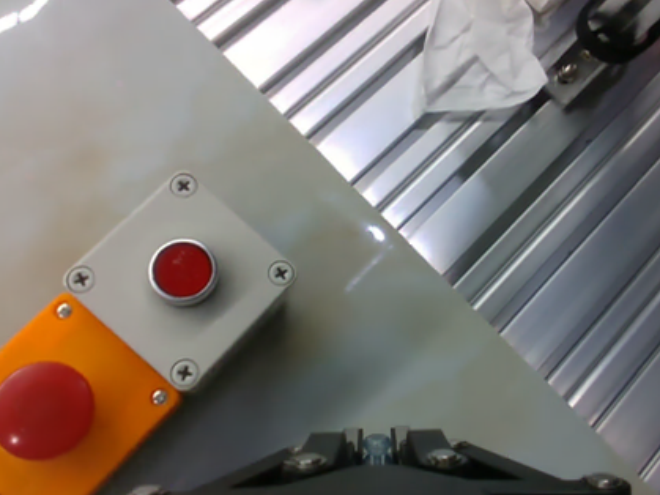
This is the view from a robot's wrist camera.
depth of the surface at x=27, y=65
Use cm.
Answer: 41.6
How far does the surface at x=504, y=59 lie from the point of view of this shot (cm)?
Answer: 44.6
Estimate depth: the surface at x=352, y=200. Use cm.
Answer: 42.1
